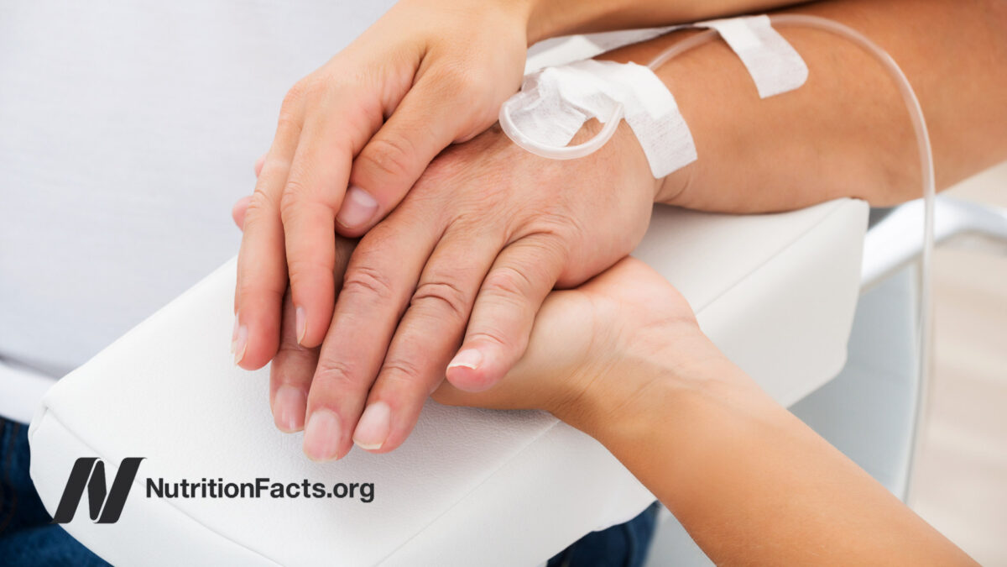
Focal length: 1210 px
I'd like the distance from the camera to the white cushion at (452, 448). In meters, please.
0.490 meters
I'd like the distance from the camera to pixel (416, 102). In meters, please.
0.516 meters
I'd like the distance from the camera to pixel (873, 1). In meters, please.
0.641 meters
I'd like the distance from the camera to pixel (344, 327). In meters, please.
0.482 meters
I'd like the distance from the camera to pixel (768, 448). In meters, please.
0.479 meters
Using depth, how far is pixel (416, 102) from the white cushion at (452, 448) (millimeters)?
147 millimeters
